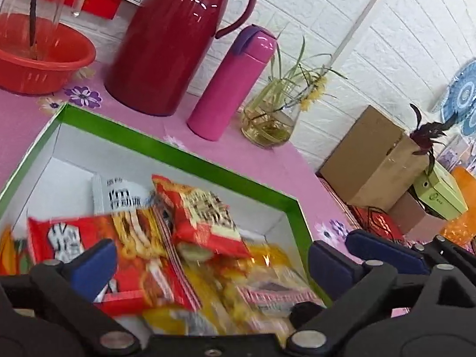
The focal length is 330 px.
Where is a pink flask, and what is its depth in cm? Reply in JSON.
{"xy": [232, 83], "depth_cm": 48.8}
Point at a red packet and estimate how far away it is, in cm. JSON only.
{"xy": [203, 214], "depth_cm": 26.5}
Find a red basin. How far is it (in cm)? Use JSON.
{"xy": [31, 61], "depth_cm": 32.0}
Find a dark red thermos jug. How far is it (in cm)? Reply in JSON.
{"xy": [184, 22], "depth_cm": 44.3}
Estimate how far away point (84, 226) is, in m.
0.216
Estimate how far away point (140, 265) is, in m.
0.214
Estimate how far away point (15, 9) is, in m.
0.342
